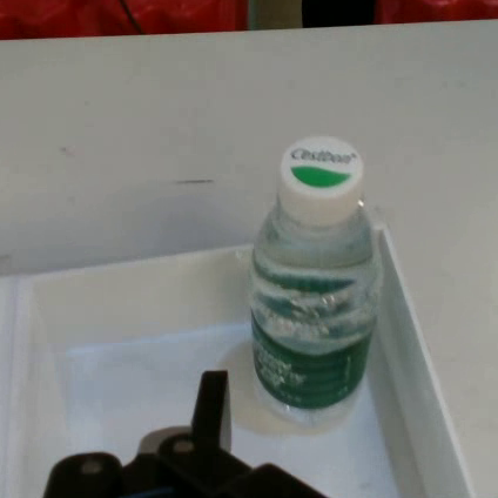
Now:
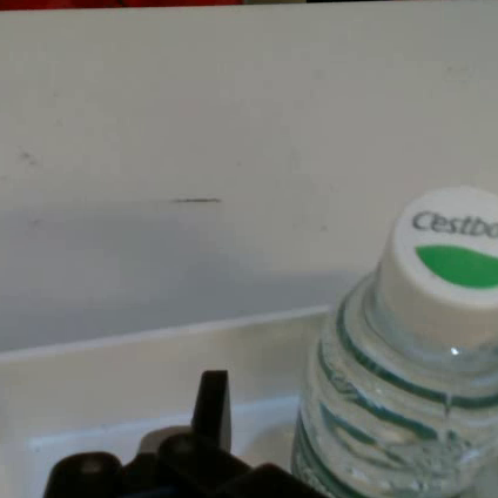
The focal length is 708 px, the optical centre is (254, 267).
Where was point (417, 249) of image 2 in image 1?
[292, 168]
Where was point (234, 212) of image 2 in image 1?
[223, 189]
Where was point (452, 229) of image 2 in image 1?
[313, 158]
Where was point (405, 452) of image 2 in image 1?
[304, 303]
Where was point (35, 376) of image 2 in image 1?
[74, 291]
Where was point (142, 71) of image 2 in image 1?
[154, 84]
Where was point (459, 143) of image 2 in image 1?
[401, 136]
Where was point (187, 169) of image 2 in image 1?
[188, 158]
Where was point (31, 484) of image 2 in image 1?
[70, 379]
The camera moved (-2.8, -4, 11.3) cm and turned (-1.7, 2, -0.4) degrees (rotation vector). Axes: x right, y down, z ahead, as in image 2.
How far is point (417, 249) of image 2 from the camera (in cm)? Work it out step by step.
Same point in image 1: (292, 168)
Lens distortion: small
Without the rotation = (292, 168) rotated by (1.7, -2, 0.4) degrees = (268, 147)
Shift in x = 268 − 417 = -149 px
Pixels from centre = 268 − 254 = 14 px
Depth = (focal length × move right − pixels from centre × move ahead) / shift = (708 × (-2.8) − 14 × 11.3) / (-149) = (-1982.4 − 158.2) / (-149) = -2140.6 / (-149) = 14.4 cm
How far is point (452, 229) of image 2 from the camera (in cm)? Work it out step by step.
Same point in image 1: (313, 158)
Lens distortion: small
Without the rotation = (313, 158) rotated by (1.7, -2, 0.4) degrees = (289, 137)
Shift in x = 289 − 452 = -163 px
Pixels from centre = 289 − 254 = 35 px
Depth = (focal length × move right − pixels from centre × move ahead) / shift = (708 × (-2.8) − 35 × 11.3) / (-163) = (-1982.4 − 395.5) / (-163) = -2377.9 / (-163) = 14.6 cm
